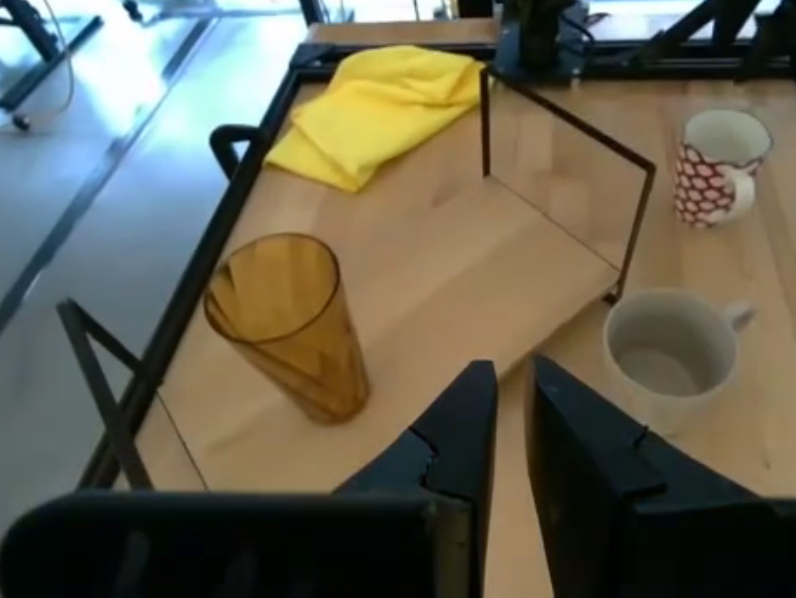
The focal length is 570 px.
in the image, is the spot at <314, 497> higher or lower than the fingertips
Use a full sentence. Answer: The spot at <314, 497> is lower in the image.
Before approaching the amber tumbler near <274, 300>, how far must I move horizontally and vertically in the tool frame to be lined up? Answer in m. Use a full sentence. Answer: The alignment correction needed for the amber tumbler near <274, 300> in the tool frame is 0.144 metres left and 0.090 metres down.
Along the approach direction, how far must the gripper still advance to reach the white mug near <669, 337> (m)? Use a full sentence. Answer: The approach-axis offset between the TCP and the white mug near <669, 337> is 0.352 metres.
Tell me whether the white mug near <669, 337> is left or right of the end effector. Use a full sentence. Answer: Measured against the claw, the white mug near <669, 337> lies right.
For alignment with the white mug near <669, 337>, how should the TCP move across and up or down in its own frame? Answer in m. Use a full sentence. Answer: The sideways and vertical offset from the gripper's axis to the white mug near <669, 337> is 0.171 metres right and 0.151 metres down.
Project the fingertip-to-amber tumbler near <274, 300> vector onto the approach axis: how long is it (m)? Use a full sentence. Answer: The approach depth from the fingertips to the amber tumbler near <274, 300> is about 0.279 metres.
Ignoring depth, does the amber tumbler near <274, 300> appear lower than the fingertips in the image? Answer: No.
